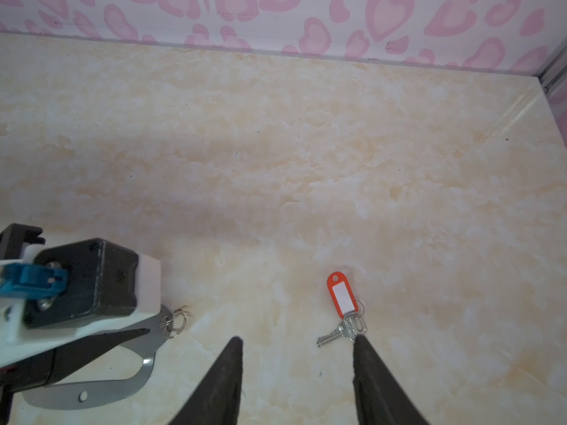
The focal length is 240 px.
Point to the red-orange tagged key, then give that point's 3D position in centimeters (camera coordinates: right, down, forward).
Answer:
[343,305], at (6.3, 9.1, 24.4)

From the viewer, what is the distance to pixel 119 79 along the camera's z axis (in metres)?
0.43

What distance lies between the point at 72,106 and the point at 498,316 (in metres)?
0.65

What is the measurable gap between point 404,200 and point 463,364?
17.2cm

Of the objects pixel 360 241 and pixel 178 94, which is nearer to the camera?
pixel 360 241

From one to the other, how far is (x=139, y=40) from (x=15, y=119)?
0.25 meters

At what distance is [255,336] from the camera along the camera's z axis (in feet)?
0.81

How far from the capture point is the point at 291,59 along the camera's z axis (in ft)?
1.39

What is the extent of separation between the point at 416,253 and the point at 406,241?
0.052 feet

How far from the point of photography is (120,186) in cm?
33.3

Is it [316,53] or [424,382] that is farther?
[316,53]

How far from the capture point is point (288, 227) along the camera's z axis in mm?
292

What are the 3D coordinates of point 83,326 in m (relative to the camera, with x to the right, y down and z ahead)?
(-0.090, 0.049, 0.113)

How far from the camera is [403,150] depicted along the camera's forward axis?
32.9 cm

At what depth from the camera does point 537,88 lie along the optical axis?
1.189ft

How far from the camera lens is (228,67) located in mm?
426

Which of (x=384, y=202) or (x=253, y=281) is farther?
(x=384, y=202)

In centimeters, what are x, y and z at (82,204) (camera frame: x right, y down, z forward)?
(-26.1, -1.0, 32.5)
